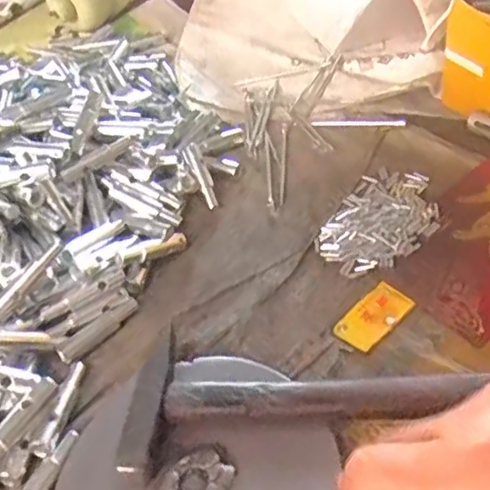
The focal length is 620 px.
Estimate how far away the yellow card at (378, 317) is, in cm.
34.5
